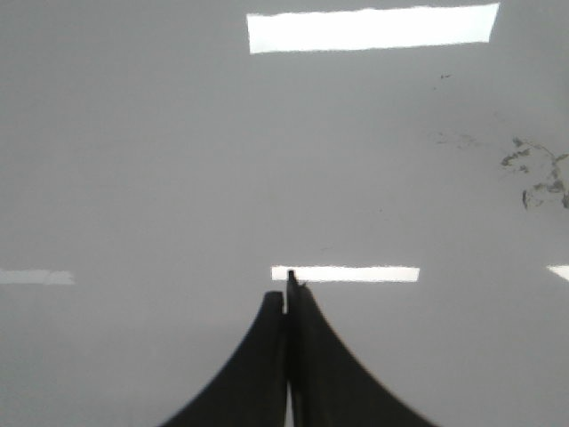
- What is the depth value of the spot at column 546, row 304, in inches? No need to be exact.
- approx. 13 inches
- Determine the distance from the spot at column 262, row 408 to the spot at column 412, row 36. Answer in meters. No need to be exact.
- approx. 0.37 meters
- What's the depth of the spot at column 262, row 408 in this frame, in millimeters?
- approx. 65 millimeters
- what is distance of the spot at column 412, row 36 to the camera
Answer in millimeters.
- approx. 372 millimeters
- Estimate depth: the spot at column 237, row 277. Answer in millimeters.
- approx. 340 millimeters
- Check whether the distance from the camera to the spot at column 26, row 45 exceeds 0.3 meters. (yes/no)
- yes
